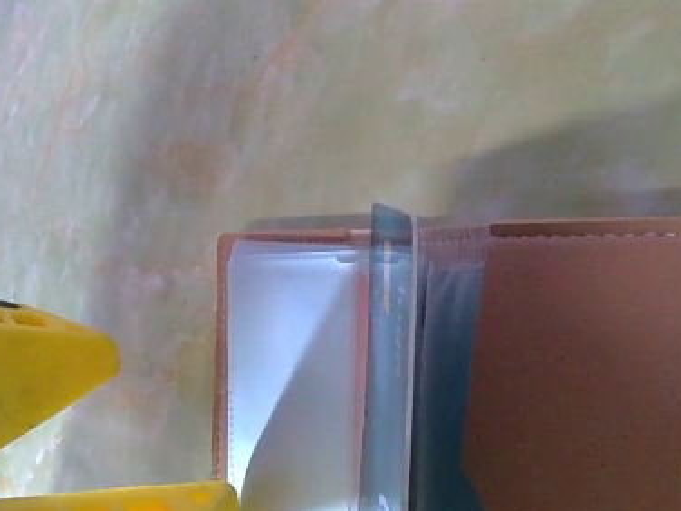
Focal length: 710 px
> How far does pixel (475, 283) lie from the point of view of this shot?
12.3 cm
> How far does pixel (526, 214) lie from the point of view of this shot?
12.4 cm
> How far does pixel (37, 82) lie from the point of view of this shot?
43.3 cm
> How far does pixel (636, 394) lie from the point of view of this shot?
9.6 cm
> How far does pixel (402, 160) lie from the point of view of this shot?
15.4 cm
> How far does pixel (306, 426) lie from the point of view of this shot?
16.1 cm
